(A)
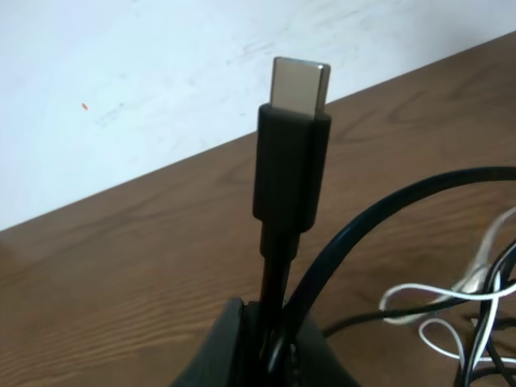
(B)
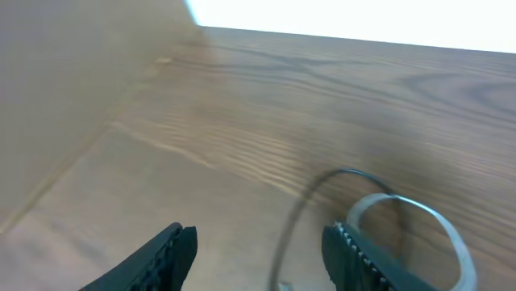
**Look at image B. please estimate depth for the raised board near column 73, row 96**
47.6 cm

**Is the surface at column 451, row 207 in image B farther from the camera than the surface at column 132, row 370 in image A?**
no

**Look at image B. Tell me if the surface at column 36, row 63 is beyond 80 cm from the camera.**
no

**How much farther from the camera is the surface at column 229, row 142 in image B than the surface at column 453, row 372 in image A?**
12.2 cm

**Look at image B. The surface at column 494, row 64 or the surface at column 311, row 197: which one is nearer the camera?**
the surface at column 311, row 197

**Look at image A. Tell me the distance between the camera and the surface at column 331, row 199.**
49.1 cm

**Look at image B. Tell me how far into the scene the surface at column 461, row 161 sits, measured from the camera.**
33.1 cm

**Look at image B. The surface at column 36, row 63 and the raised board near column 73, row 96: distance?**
7.4 cm

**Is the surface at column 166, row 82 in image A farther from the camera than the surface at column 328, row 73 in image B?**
yes

